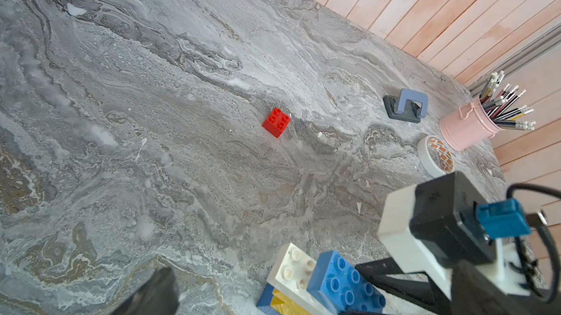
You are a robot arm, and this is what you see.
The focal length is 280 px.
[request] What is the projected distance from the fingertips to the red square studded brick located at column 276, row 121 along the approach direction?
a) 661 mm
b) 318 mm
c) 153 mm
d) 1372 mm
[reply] b
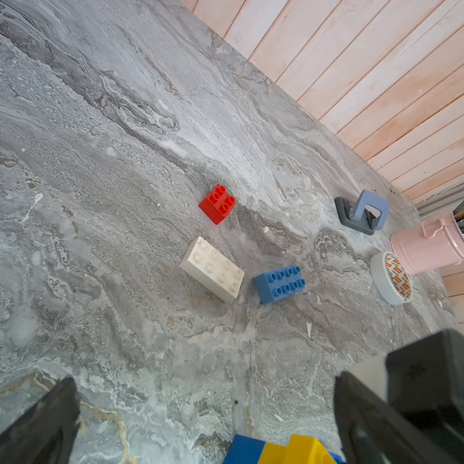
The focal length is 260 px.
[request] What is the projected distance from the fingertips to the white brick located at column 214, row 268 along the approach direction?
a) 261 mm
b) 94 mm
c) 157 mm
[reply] c
